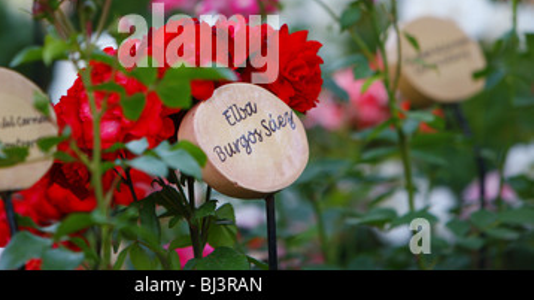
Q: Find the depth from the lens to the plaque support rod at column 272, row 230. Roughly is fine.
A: around 31 inches
